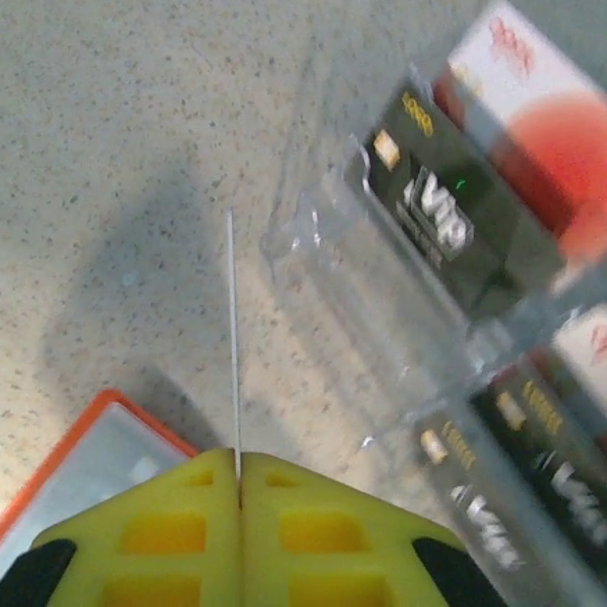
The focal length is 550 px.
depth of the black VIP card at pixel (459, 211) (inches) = 7.5
